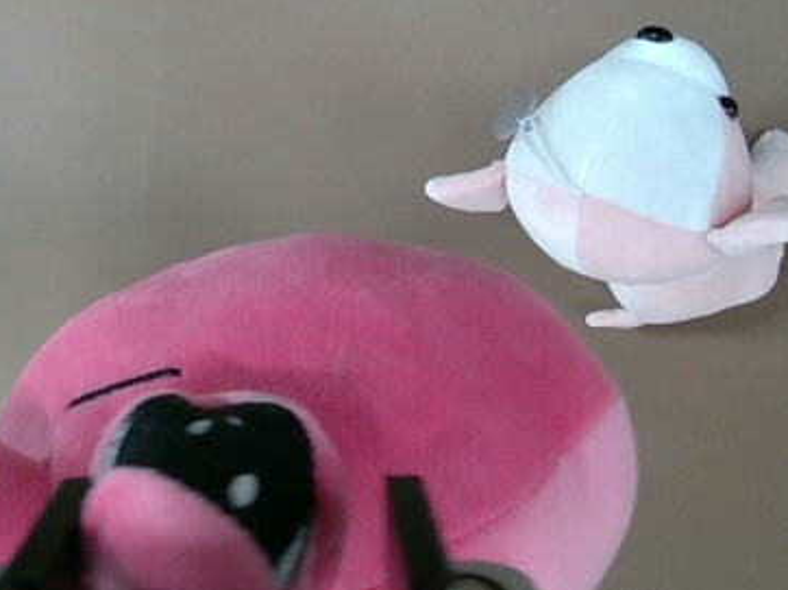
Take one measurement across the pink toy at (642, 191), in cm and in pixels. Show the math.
Physical span ~ 9.8 cm
Opposite edges: (569, 268), (731, 98)
Apparent span = sqrt((731 - 569)**2 + (268 - 98)**2) = 235 px
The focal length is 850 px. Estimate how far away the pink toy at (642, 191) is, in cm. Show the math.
Depth = focal length * physical span / apparent span = 850 * 9.8 / 235 = 35.4 cm
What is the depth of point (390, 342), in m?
0.185
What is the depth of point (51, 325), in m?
0.952
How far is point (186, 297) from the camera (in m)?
0.207
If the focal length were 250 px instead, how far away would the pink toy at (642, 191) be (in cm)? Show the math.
Depth = focal length * physical span / apparent span = 250 * 9.8 / 235 = 10.4 cm
